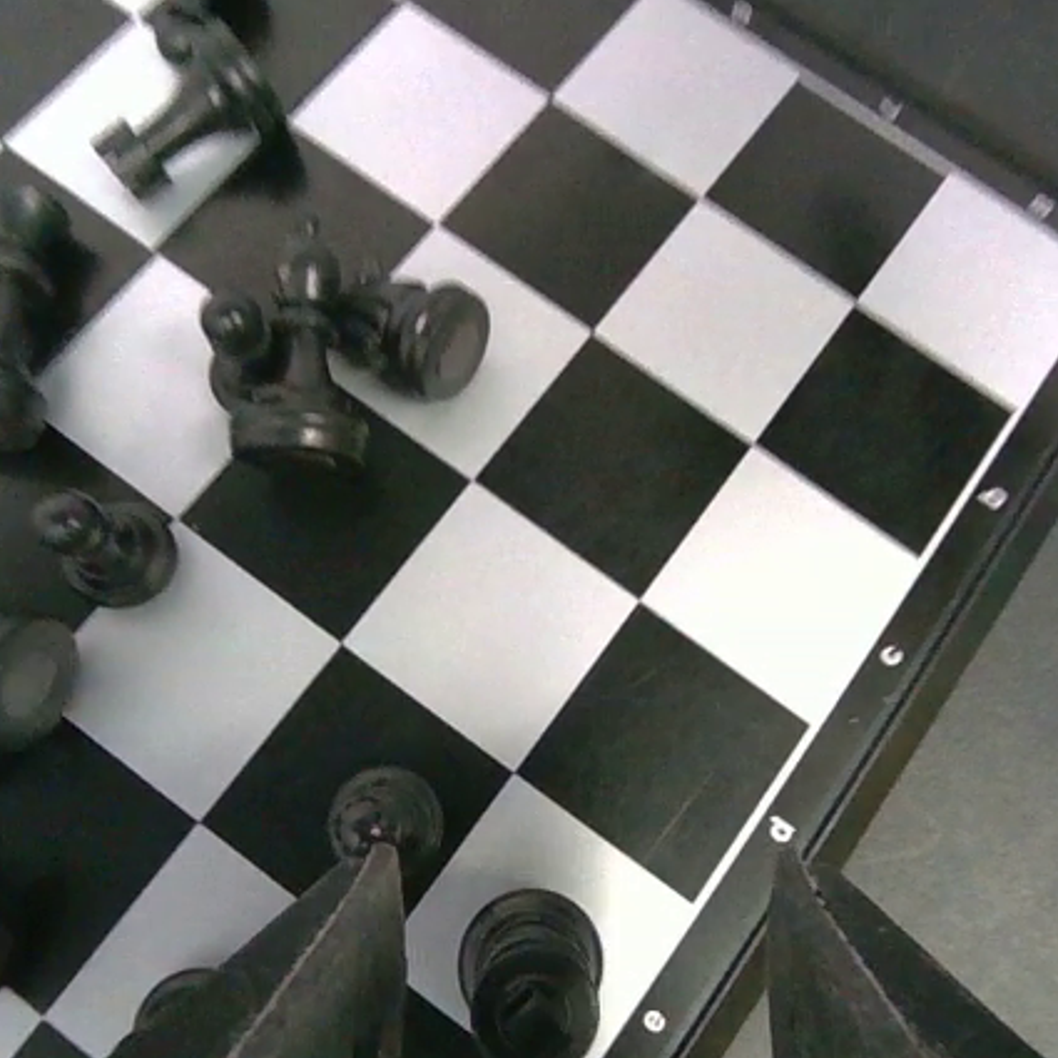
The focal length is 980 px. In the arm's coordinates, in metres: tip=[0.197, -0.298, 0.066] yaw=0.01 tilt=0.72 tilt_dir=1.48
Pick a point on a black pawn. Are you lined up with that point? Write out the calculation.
Black pawn: pixel (118, 548)
Spot straight below the gripper: (568, 898)
Offset right in the picture: about -0.063 m
Offset up in the picture: about 0.045 m
Picture right, in the arm's axes = (cos(yaw), sin(yaw)) = (cos(0.01), sin(0.01)) = (1.000, 0.010)
Picture up, in the arm's axes = (-sin(yaw), cos(yaw)) = (-0.010, 1.000)
Move = offset right * picture right + offset up * picture up = -0.063 * (1.000, 0.010) + 0.045 * (-0.010, 1.000) = (-0.063, 0.044) m
New position = tip + move = (0.197, -0.298) + (-0.063, 0.044) = (0.134, -0.254) m
Length of the move = sqrt((-0.063)^2 + 0.044^2) = 0.077 m
Lined up (within 0.02 m)? 0.077 >= 0.02, so no
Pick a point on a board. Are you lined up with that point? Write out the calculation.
Board: pixel (643, 591)
Spot straight below the gripper: (568, 898)
Offset right in the picture: about 0.011 m
Offset up in the picture: about 0.044 m
Picture right, in the arm's axes = (cos(yaw), sin(yaw)) = (cos(0.01), sin(0.01)) = (1.000, 0.010)
Picture up, in the arm's axes = (-sin(yaw), cos(yaw)) = (-0.010, 1.000)
Move = offset right * picture right + offset up * picture up = 0.011 * (1.000, 0.010) + 0.044 * (-0.010, 1.000) = (0.011, 0.044) m
New position = tip + move = (0.197, -0.298) + (0.011, 0.044) = (0.208, -0.254) m
Length of the move = sqrt(0.011^2 + 0.044^2) = 0.045 m
Lined up (within 0.02 m)? 0.045 >= 0.02, so no
